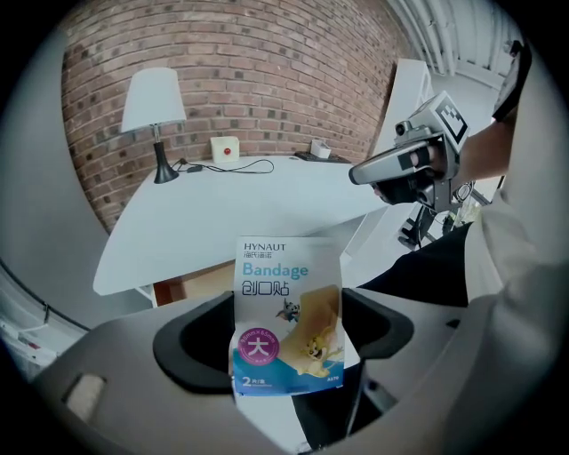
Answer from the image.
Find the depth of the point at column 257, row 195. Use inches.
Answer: From where the picture was taken, the point at column 257, row 195 is about 14.0 inches away.
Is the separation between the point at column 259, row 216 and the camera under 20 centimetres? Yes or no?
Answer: No
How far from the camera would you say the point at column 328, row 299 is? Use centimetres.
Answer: The z-distance from the camera to the point at column 328, row 299 is 9.9 centimetres.
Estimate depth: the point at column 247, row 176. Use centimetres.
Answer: The point at column 247, row 176 lies at roughly 44.7 centimetres from the camera.
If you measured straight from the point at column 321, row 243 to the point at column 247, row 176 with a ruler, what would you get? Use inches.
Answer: The vector from the point at column 321, row 243 to the point at column 247, row 176 has a length of 16.6 inches.
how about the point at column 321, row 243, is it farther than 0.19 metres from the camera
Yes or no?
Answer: No
